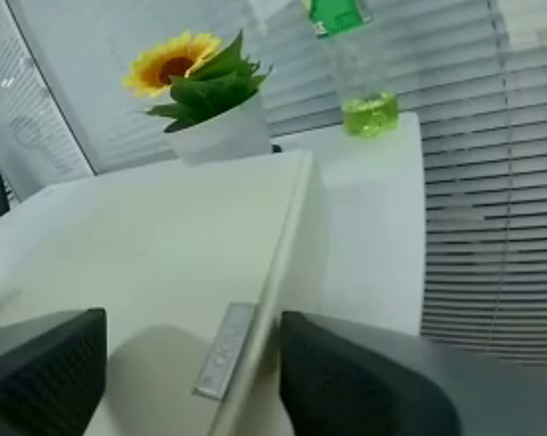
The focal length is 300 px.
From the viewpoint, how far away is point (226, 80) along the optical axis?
23.4cm

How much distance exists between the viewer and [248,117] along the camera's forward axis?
10.32 inches

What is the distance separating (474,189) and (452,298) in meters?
0.230

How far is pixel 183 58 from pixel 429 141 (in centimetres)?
33.3

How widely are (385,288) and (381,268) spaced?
0.016 m

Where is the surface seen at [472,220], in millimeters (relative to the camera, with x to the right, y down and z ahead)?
(300, 12, 437)

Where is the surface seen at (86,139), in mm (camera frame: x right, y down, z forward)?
(-495, -202, 675)

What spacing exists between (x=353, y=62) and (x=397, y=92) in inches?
4.62

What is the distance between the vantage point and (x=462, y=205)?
42.9 centimetres

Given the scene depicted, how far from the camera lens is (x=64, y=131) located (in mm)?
684

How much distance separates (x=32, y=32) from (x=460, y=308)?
1149mm

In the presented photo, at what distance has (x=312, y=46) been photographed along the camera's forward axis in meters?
0.369

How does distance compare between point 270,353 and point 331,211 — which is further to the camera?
point 331,211

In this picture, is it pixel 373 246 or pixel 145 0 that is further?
pixel 145 0

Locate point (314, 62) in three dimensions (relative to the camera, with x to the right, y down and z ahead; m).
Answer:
(0.063, -0.209, 0.383)

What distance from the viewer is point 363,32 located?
0.265m

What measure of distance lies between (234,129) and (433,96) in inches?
10.46

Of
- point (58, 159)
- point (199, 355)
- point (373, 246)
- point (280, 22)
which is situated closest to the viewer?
point (199, 355)

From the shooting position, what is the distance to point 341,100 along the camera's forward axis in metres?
0.324

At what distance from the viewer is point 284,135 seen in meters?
0.474

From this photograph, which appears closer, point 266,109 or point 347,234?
point 347,234

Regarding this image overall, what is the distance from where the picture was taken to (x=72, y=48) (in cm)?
50.6

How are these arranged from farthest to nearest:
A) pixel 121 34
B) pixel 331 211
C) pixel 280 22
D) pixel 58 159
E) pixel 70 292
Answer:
pixel 58 159 → pixel 121 34 → pixel 280 22 → pixel 331 211 → pixel 70 292
